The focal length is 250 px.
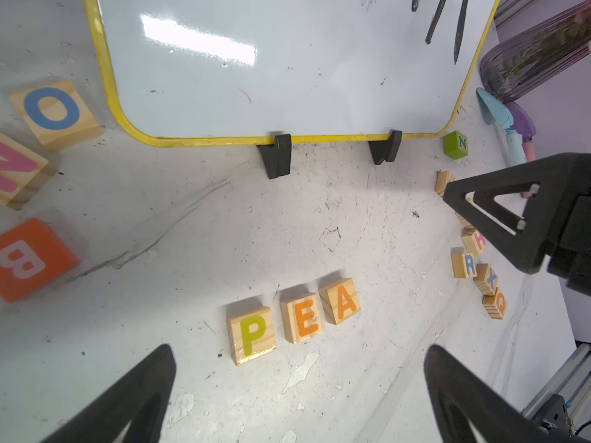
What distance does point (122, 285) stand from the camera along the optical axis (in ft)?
0.530

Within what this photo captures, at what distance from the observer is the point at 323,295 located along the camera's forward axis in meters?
0.220

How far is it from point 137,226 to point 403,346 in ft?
0.884

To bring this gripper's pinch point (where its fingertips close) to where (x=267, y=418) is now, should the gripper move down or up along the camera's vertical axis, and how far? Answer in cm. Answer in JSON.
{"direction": "down", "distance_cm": 8.9}

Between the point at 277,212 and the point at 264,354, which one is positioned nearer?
the point at 264,354

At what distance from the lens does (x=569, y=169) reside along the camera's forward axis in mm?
132

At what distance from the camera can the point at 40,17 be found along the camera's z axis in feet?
0.537

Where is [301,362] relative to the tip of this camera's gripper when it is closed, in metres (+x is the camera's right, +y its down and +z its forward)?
(0.003, 0.061, 0.113)

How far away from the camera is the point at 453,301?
0.319 m

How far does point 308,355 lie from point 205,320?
91mm

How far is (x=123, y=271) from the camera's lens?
6.42 inches

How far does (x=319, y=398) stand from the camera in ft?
0.691

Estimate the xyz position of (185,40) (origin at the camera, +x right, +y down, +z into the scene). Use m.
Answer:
(-0.064, -0.100, 0.146)

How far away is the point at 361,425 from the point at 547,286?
1.616ft

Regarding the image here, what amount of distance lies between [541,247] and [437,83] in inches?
7.75

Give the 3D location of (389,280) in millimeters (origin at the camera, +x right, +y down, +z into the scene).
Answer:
(103, 60, 271)

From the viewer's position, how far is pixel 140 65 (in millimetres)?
142

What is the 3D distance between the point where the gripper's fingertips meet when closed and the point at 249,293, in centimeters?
10.9

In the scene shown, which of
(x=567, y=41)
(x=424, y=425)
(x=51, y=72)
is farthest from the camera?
(x=567, y=41)

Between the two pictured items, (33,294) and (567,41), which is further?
(567,41)

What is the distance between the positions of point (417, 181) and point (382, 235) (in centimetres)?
10.3

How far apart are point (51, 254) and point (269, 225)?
13.4 cm

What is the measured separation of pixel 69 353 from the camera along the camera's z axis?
14.6cm

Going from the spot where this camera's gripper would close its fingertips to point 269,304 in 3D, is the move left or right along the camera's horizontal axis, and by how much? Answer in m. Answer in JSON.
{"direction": "left", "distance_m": 0.024}

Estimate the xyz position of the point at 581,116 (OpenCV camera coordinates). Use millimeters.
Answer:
(604, -207, 502)

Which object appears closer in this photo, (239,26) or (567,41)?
(239,26)

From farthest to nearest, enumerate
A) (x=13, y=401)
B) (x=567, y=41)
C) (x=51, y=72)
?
(x=567, y=41) > (x=51, y=72) > (x=13, y=401)
